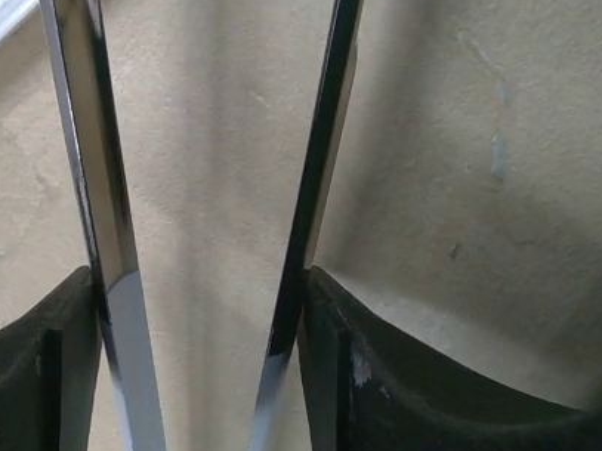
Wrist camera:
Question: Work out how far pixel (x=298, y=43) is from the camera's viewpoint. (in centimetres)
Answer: 14.2 centimeters.

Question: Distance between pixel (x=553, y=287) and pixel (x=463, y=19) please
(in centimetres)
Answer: 6.1 centimeters.

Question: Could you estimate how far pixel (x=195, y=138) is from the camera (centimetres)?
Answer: 15.7 centimeters.

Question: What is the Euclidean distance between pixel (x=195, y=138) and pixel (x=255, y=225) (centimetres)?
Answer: 2.6 centimeters.

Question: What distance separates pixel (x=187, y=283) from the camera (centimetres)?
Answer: 17.3 centimeters.

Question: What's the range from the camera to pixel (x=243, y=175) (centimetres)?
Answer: 15.7 centimeters.

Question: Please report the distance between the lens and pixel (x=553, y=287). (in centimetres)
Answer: 14.8 centimeters.

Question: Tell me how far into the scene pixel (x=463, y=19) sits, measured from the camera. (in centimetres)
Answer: 13.3 centimeters.

